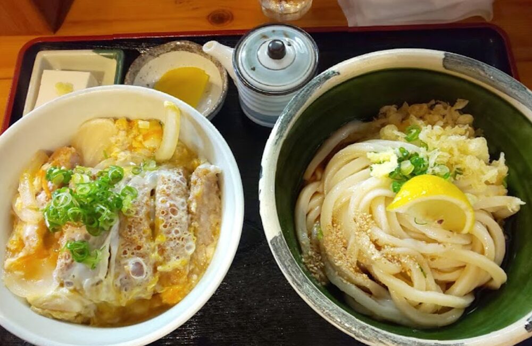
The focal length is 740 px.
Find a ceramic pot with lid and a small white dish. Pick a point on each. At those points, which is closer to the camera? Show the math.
Ceramic pot with lid: pixel (268, 67), depth: about 60.9 cm
Small white dish: pixel (177, 59), depth: about 67.7 cm
Compare the depths: 60.9 < 67.7
Closer: ceramic pot with lid
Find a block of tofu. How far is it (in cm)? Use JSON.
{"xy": [62, 84], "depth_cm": 65.9}
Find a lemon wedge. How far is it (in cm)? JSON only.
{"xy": [434, 204], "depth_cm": 50.2}
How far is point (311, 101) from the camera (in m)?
0.52
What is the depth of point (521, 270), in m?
0.52
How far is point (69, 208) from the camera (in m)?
0.52
